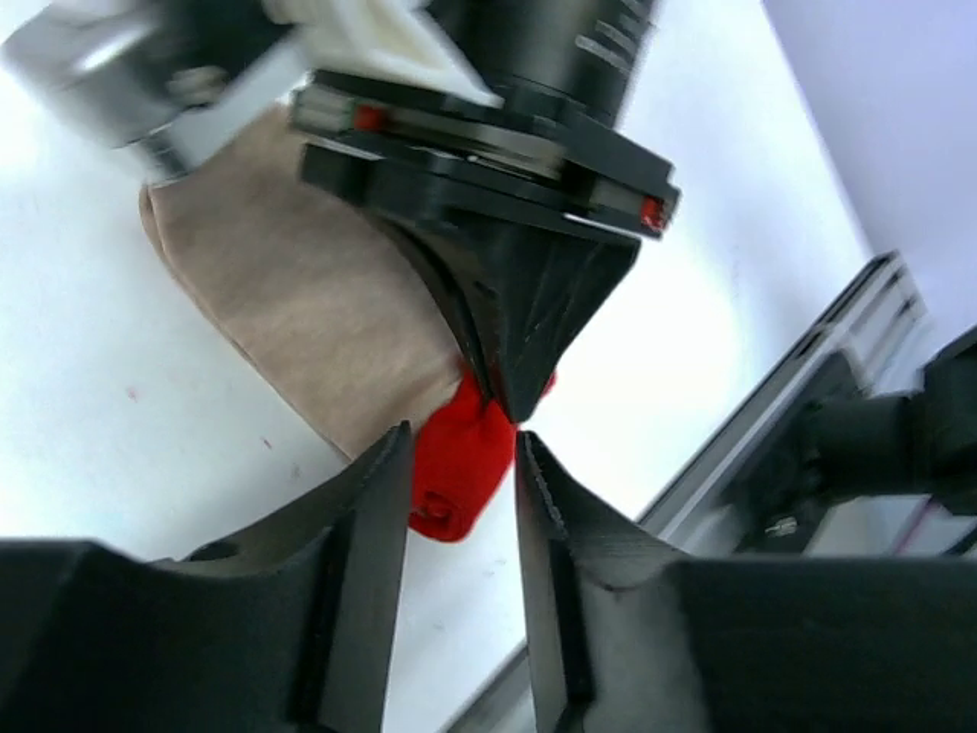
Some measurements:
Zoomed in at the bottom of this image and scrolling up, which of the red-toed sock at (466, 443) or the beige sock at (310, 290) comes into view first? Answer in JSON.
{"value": "the red-toed sock"}
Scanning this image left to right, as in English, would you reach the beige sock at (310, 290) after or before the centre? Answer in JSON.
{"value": "before"}
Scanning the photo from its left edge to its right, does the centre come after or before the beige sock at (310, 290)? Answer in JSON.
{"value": "after"}
